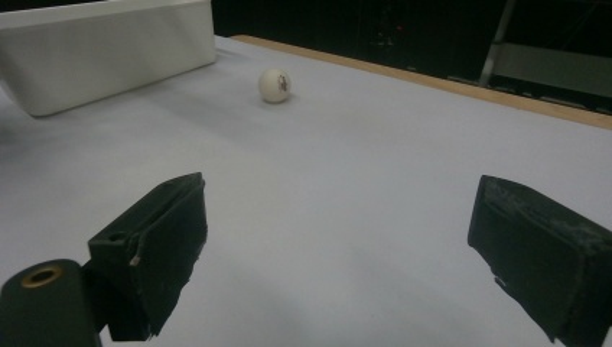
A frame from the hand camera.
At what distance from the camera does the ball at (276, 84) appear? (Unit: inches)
15 in
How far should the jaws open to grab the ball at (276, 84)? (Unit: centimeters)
4 cm
